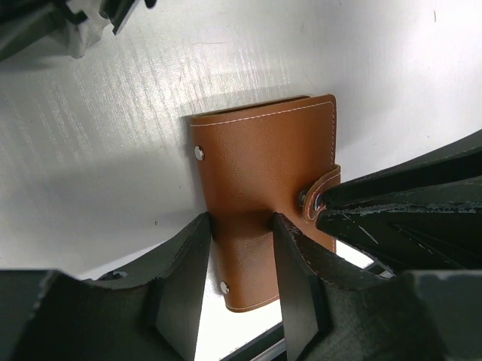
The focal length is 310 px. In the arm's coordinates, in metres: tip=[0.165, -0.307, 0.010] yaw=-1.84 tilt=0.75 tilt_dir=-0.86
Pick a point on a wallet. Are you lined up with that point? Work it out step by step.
Wallet: pixel (265, 154)
Going straight down, the gripper lands at: (245, 218)
Error right in the picture ≈ 0.005 m
Error up in the picture ≈ 0.032 m
Picture right, in the arm's axes = (cos(yaw), sin(yaw)) = (cos(-1.84), sin(-1.84)) = (-0.266, -0.964)
Picture up, in the arm's axes = (-sin(yaw), cos(yaw)) = (0.964, -0.266)
Move = error right × picture right + error up × picture up = 0.005 × (-0.266, -0.964) + 0.032 × (0.964, -0.266) = (0.030, -0.013) m
Goal = tip + move = (0.165, -0.307) + (0.030, -0.013) = (0.195, -0.320) m
Distance to move = √(0.030² + (-0.013)²) = 0.033 m
Lined up (within 0.02 m)? 0.033 ≥ 0.02, so no
